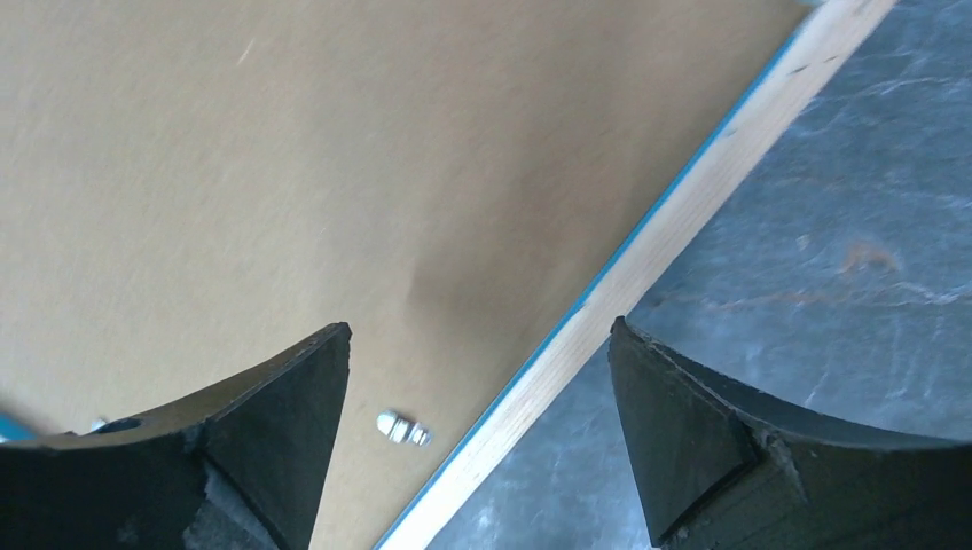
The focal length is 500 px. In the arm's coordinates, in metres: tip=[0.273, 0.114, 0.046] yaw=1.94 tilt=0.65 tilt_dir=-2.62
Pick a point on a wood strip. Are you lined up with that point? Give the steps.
Wood strip: pixel (841, 22)
Spot straight below the gripper: (490, 297)
Error right in the image ≈ 0.107 m
Error up in the image ≈ 0.091 m
Image right, in the arm's axes = (cos(yaw), sin(yaw)) = (cos(1.94), sin(1.94)) = (-0.361, 0.933)
Image up, in the arm's axes = (-sin(yaw), cos(yaw)) = (-0.933, -0.361)
Move = error right × image right + error up × image up = 0.107 × (-0.361, 0.933) + 0.091 × (-0.933, -0.361) = (-0.124, 0.067) m
Target = tip + move = (0.273, 0.114) + (-0.124, 0.067) = (0.149, 0.181) m
Length of the move = √((-0.124)² + 0.067²) = 0.141 m
Lined up (within 0.02 m)? 0.141 ≥ 0.02, so no
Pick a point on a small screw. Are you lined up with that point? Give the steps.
Small screw: pixel (402, 430)
Spot straight below the gripper: (490, 297)
Error right in the image ≈ -0.036 m
Error up in the image ≈ -0.056 m
Image right, in the arm's axes = (cos(yaw), sin(yaw)) = (cos(1.94), sin(1.94)) = (-0.361, 0.933)
Image up, in the arm's axes = (-sin(yaw), cos(yaw)) = (-0.933, -0.361)
Move = error right × image right + error up × image up = -0.036 × (-0.361, 0.933) + (-0.056) × (-0.933, -0.361) = (0.065, -0.013) m
Target = tip + move = (0.273, 0.114) + (0.065, -0.013) = (0.338, 0.101) m
Length of the move = √(0.065² + (-0.013)²) = 0.066 m
Lined up (within 0.02 m)? 0.066 ≥ 0.02, so no
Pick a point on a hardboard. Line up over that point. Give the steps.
Hardboard: pixel (291, 165)
Spot straight below the gripper: (490, 297)
Error right in the image ≈ -0.074 m
Error up in the image ≈ 0.048 m
Image right, in the arm's axes = (cos(yaw), sin(yaw)) = (cos(1.94), sin(1.94)) = (-0.361, 0.933)
Image up, in the arm's axes = (-sin(yaw), cos(yaw)) = (-0.933, -0.361)
Move = error right × image right + error up × image up = -0.074 × (-0.361, 0.933) + 0.048 × (-0.933, -0.361) = (-0.018, -0.086) m
Target = tip + move = (0.273, 0.114) + (-0.018, -0.086) = (0.255, 0.028) m
Length of the move = √((-0.018)² + (-0.086)²) = 0.088 m
Lined up already (within 0.02 m)? 0.088 ≥ 0.02, so no
